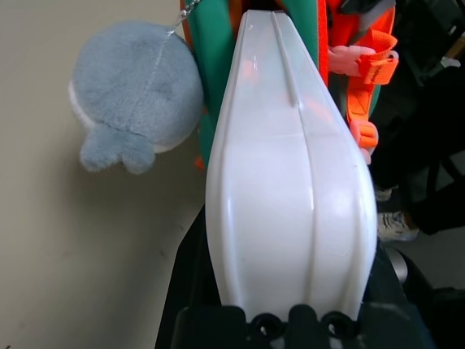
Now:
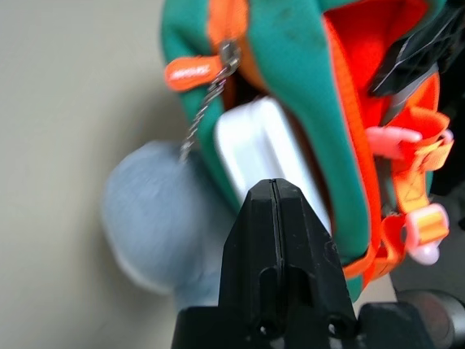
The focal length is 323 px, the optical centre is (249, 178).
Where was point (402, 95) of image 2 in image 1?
[366, 21]
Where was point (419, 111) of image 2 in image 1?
[378, 32]
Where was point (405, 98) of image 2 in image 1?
[368, 24]
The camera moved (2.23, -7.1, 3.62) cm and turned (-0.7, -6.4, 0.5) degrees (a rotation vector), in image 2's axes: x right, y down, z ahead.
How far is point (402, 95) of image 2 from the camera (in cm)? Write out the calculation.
In image 1: (366, 21)
Lens distortion: small
With the camera's turn undone = (366, 21) rotated by (0.7, 6.4, -0.5) degrees = (408, 7)
Disparity in y = 7 − 95 = -88 px
Pixels from centre = 7 − 178 = -171 px
Depth = (focal length × move down − pixels from centre × move ahead) / disparity = (323 × (-7.1) − (-171) × 3.62) / (-88) = (-2293.3 − (-619.02)) / (-88) = -1674.28 / (-88) = 19.0 cm
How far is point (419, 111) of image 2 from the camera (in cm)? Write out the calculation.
In image 1: (378, 32)
Lens distortion: small
With the camera's turn undone = (378, 32) rotated by (0.7, 6.4, -0.5) degrees = (421, 18)
Disparity in y = 18 − 111 = -93 px
Pixels from centre = 18 − 178 = -160 px
Depth = (focal length × move down − pixels from centre × move ahead) / disparity = (323 × (-7.1) − (-160) × 3.62) / (-93) = (-2293.3 − (-579.2)) / (-93) = -1714.1 / (-93) = 18.4 cm
